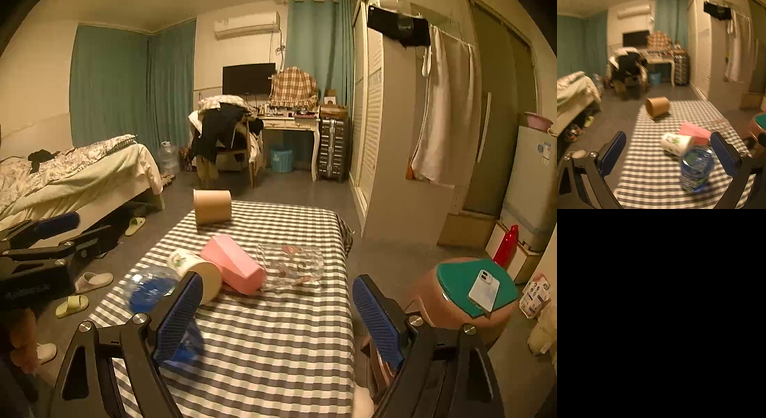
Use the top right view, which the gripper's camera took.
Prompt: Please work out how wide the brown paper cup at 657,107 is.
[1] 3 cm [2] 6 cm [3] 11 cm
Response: 3

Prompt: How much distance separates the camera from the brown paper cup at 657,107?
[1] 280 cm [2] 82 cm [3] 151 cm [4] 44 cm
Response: 4

